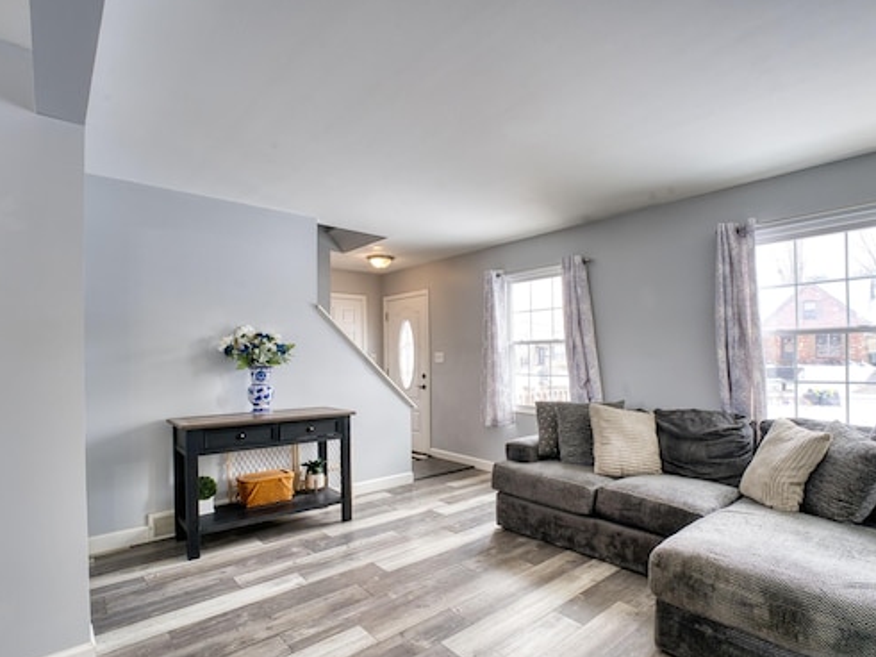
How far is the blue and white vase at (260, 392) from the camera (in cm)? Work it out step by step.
Edge pixels: (259, 366), (261, 413)
Real size ≈ 34.5 cm
Size in pixels = √((261 - 259)² + (413 - 366)²) = 47 px
Focal length ≈ 480 px
Depth = focal length × real size / size in pixels = 480 × 34.5 / 47 = 352.3 cm
